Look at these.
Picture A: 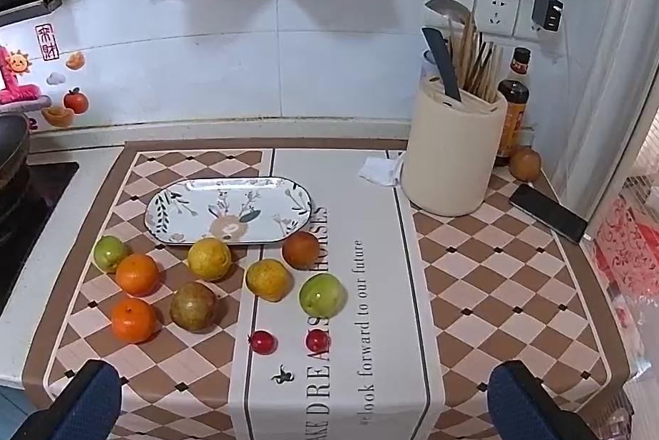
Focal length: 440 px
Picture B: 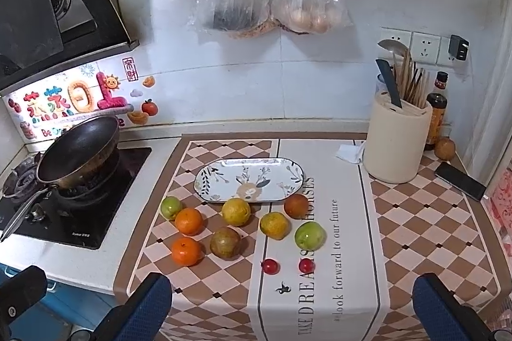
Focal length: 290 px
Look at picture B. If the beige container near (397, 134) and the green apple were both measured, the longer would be the beige container.
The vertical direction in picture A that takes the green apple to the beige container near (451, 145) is up.
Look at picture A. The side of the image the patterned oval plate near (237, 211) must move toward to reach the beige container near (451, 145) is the right.
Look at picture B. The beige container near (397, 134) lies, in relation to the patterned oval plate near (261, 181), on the right side of it in the image.
